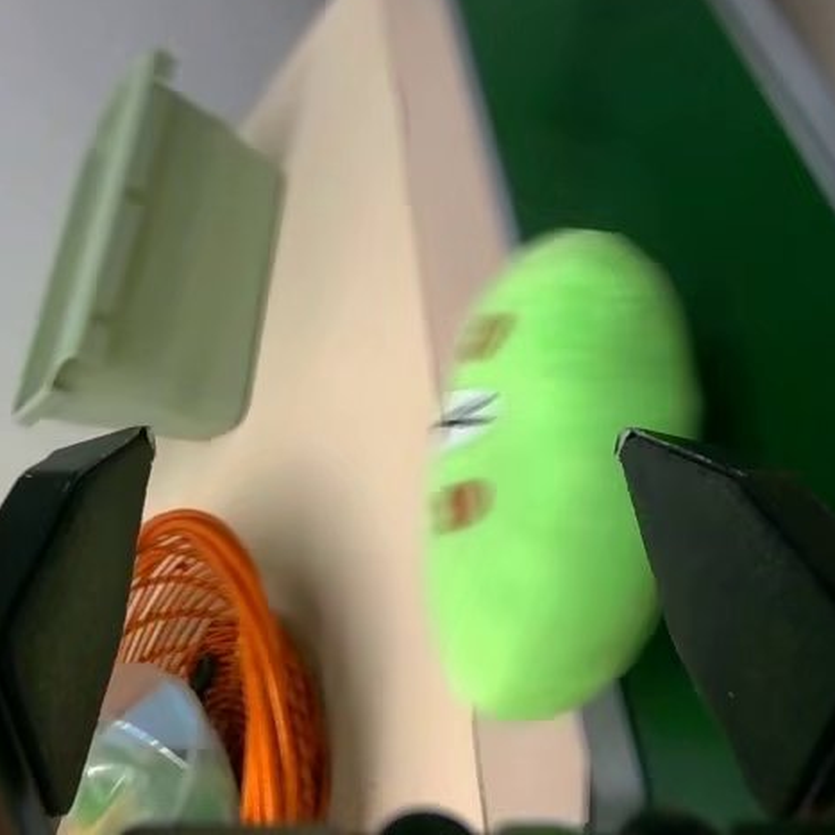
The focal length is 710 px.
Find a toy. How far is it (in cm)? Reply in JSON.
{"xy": [558, 497], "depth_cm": 15.0}
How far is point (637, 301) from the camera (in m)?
0.160
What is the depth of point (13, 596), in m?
0.062
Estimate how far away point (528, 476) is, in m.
0.160
